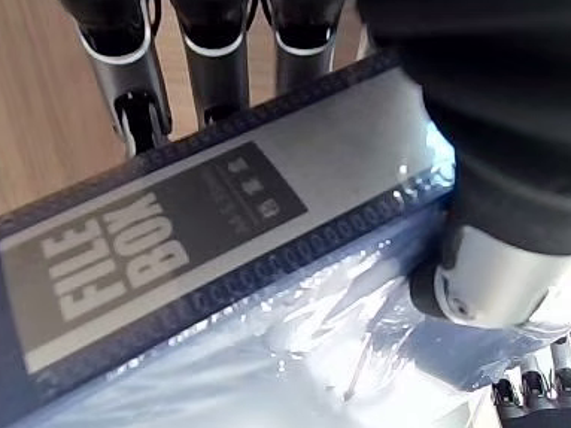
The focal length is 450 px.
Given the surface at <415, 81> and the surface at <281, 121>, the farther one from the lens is the surface at <281, 121>.
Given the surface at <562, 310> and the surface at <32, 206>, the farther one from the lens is the surface at <562, 310>.
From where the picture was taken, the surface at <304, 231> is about 8.8 centimetres away.
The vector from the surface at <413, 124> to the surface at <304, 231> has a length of 3.4 centimetres.
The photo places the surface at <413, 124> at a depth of 9.8 centimetres.
